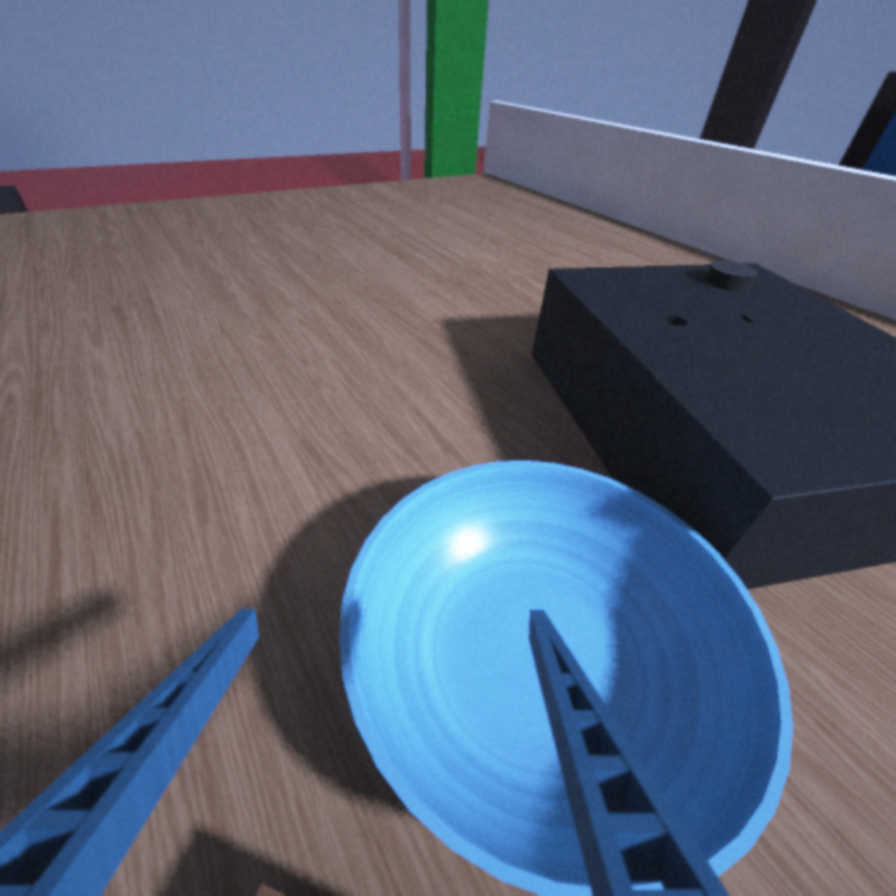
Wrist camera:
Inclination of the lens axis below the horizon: 42 degrees
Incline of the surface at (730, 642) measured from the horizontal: 59 degrees
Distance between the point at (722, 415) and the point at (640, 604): 8.6 centimeters
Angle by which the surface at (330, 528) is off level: 0 degrees
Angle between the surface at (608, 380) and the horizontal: 90 degrees
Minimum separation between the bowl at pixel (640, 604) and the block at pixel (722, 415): 0.7 centimeters
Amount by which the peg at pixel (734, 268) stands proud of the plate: 1.0 centimeters
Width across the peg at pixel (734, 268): 2.8 centimeters
